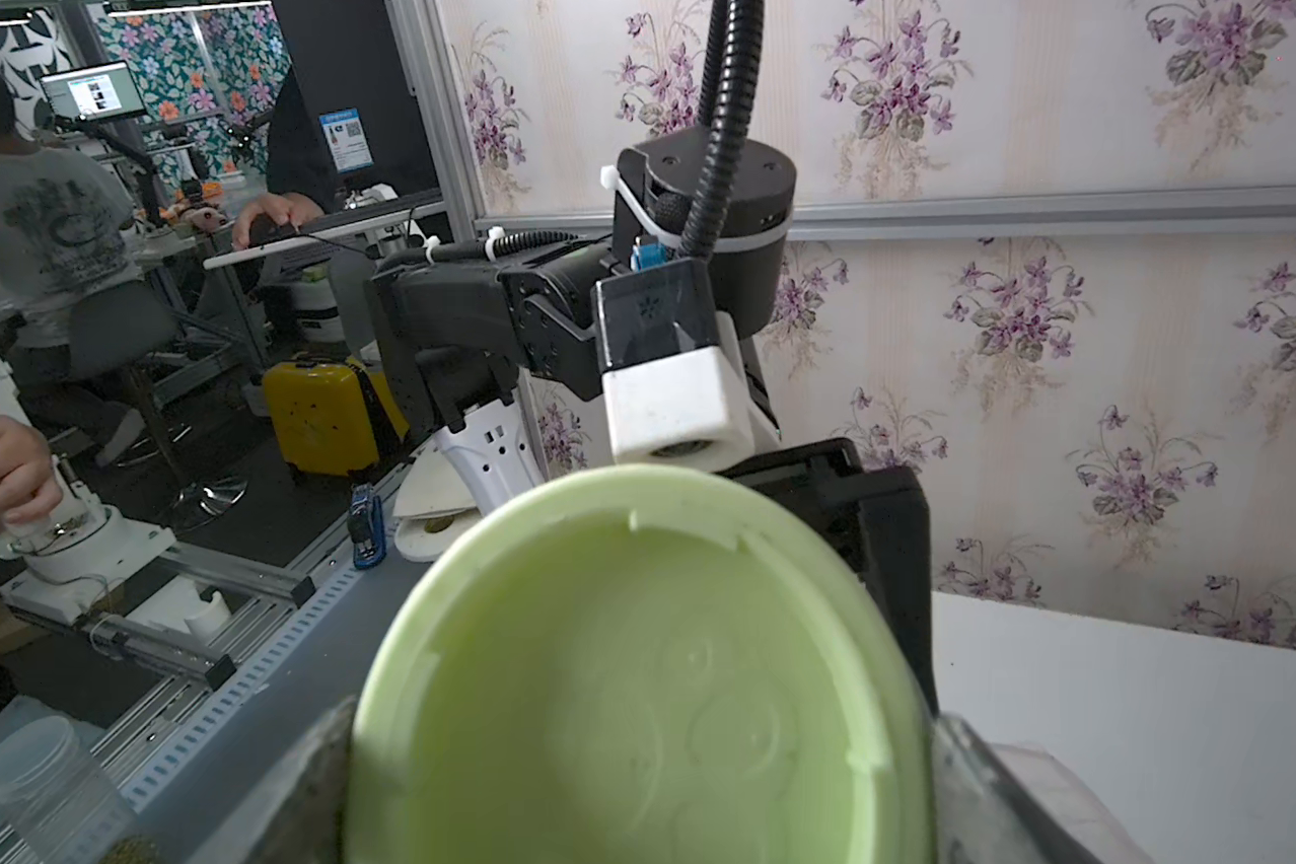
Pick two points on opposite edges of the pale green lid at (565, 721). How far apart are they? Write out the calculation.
Real size ≈ 7.2 cm
Opposite edges: (355, 721), (929, 721)
Size in pixels = 929 - 355 = 574 px
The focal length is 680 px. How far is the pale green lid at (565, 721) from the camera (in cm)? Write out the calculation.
Distance from the camera = focal length * real size / size in pixels = 680 * 7.2 / 574 = 8.5 cm
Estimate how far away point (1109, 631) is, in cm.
67.0
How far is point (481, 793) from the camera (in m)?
0.089
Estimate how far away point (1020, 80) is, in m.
0.560
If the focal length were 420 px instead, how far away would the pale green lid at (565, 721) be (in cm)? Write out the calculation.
Distance from the camera = focal length * real size / size in pixels = 420 * 7.2 / 574 = 5.3 cm
